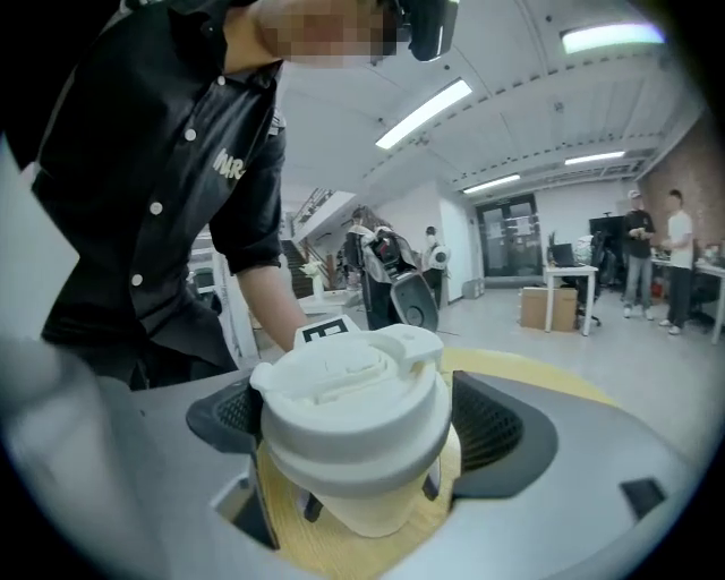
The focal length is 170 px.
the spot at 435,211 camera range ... 11 ft
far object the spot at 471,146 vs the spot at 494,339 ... the spot at 471,146
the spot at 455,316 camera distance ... 10 ft
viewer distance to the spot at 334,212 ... 15 ft
